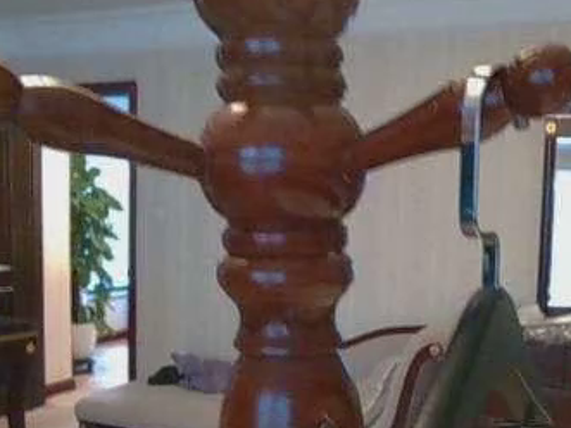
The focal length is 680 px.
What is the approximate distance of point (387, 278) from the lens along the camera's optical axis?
11.446ft

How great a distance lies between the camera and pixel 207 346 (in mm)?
3983

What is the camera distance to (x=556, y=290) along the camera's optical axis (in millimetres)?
3068

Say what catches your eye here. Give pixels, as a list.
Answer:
- black hanger (459, 366)

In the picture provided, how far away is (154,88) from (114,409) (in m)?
1.86

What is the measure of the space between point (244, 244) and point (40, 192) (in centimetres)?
459.6

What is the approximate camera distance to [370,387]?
2906 millimetres

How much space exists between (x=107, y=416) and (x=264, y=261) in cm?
327.1

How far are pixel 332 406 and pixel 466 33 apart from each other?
3.26 meters

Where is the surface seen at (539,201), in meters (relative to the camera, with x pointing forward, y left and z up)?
(3.127, -1.199, 0.066)

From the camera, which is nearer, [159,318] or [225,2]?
[225,2]

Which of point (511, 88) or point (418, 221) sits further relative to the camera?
point (418, 221)

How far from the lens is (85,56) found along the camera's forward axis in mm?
4396

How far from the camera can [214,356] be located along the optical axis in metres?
3.95

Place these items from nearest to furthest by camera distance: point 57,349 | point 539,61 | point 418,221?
point 539,61
point 418,221
point 57,349

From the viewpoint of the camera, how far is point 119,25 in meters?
4.28

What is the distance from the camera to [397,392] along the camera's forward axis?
2.70m

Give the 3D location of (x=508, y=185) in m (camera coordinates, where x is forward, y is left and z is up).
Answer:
(3.197, -1.068, 0.140)
